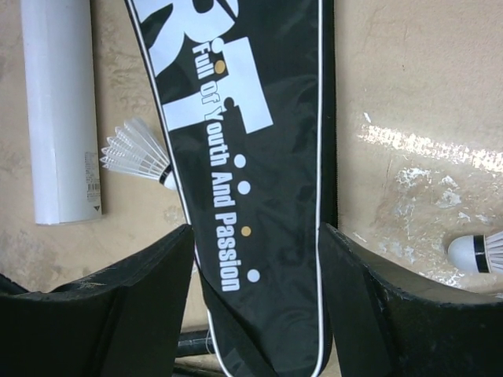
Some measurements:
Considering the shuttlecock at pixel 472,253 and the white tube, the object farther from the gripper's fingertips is the white tube.
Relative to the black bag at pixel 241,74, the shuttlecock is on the right in the image.
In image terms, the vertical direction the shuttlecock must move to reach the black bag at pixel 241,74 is up.
